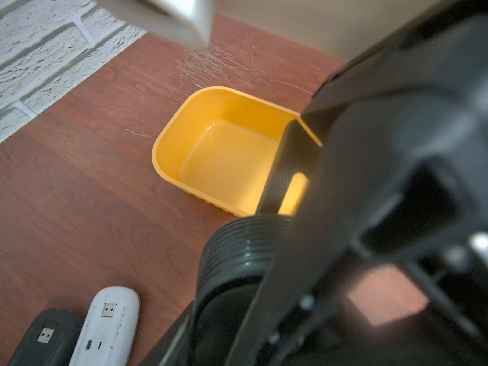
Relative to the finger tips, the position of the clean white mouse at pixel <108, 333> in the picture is lower.
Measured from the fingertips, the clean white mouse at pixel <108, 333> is 9.8 in away.
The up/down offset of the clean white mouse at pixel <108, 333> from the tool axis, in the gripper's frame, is 6.0 in down.
